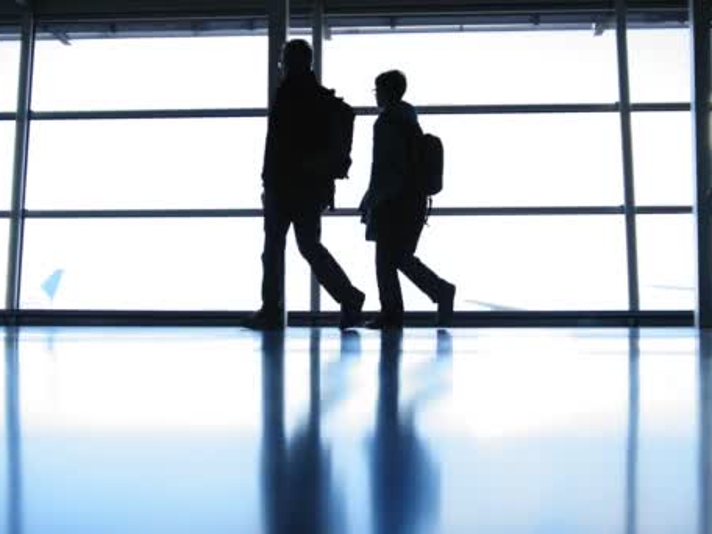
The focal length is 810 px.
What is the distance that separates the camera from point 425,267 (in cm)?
421

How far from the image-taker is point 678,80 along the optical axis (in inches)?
281

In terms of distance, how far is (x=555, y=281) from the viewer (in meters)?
7.07

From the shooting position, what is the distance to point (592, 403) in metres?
1.11

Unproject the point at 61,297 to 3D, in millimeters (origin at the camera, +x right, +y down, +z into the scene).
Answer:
(-2481, 257, 6783)

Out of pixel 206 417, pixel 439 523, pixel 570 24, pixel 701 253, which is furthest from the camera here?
pixel 570 24

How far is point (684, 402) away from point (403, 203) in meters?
2.99

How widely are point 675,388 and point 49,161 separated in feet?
22.3

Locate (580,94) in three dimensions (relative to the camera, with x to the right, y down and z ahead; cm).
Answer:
(189, -145, 680)

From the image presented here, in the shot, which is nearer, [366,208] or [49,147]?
[366,208]

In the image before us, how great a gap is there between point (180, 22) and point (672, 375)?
6.70m

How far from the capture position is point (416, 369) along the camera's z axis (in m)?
1.79

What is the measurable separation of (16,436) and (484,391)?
28.9 inches

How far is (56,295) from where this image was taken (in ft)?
22.4

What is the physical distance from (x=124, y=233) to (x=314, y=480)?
259 inches

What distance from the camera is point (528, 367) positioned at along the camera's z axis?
1.83 m

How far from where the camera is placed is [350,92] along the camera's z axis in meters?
6.98

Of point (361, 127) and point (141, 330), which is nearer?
point (141, 330)

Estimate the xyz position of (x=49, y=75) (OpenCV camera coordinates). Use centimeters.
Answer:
(-279, -174, 732)

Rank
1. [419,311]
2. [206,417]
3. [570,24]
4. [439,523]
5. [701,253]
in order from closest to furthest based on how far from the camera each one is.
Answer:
[439,523], [206,417], [701,253], [419,311], [570,24]

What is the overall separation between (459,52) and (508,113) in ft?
3.56

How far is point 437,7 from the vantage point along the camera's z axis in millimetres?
7253

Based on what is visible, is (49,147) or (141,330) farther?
(49,147)
